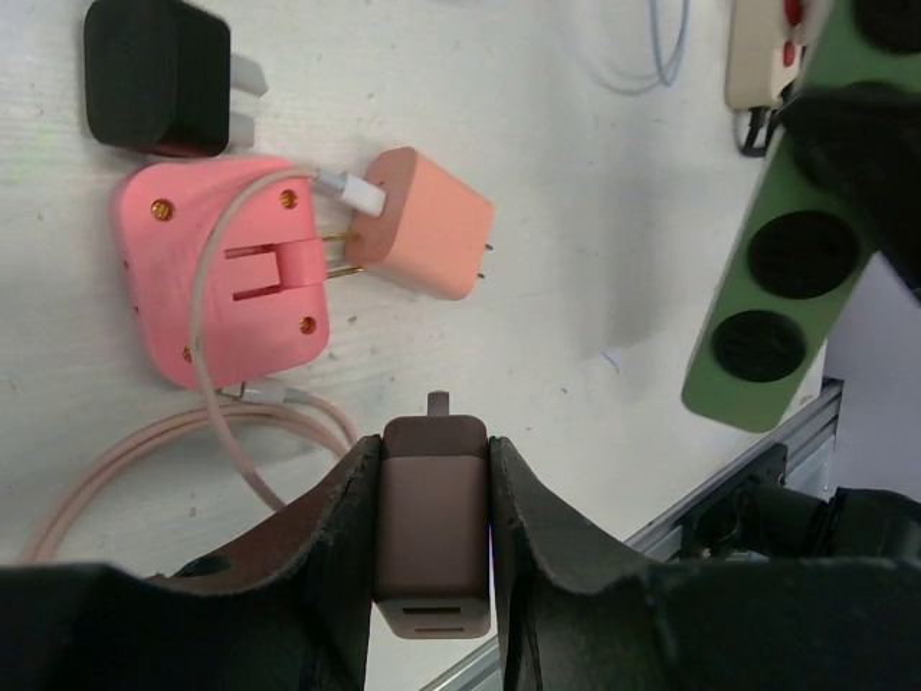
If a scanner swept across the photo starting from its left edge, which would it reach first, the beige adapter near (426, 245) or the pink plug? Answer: The pink plug.
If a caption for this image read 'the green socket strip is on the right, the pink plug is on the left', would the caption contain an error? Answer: No.
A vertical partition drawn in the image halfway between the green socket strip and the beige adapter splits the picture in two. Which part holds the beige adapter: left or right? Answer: Left.
